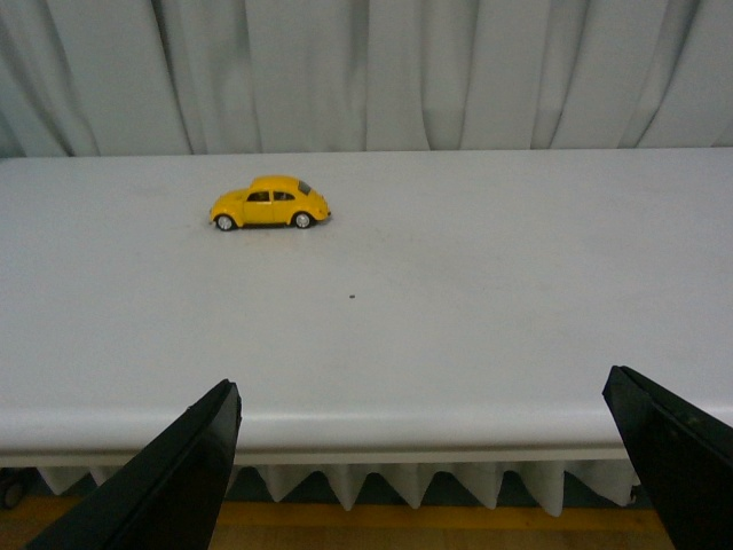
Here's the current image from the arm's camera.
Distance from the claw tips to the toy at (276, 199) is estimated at forty-one centimetres.
